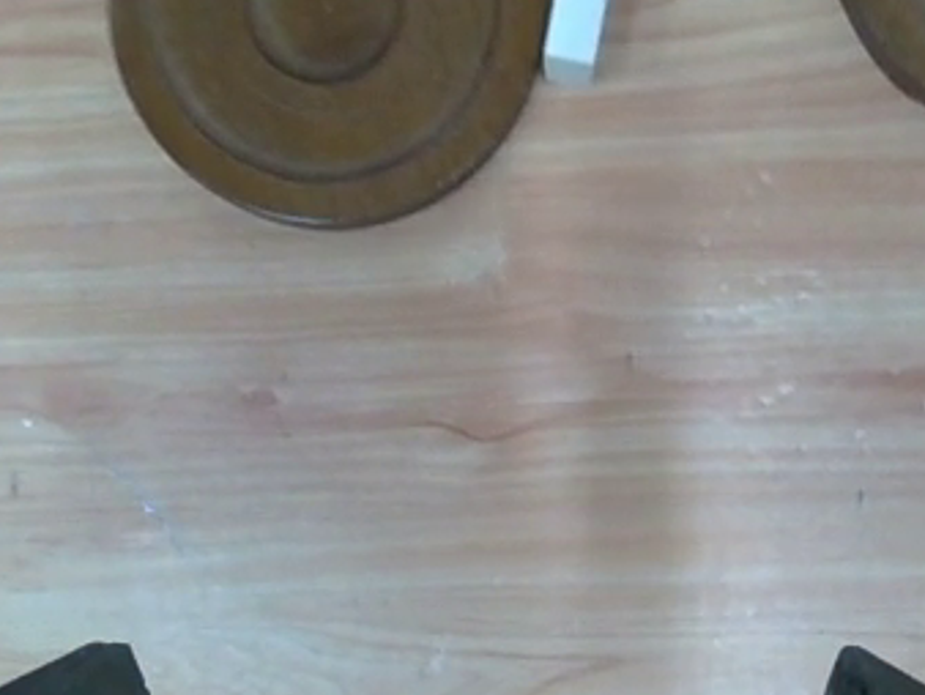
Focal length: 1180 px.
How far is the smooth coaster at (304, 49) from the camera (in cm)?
29.7
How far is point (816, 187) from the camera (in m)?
0.30
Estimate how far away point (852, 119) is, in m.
0.30
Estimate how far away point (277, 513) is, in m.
0.31
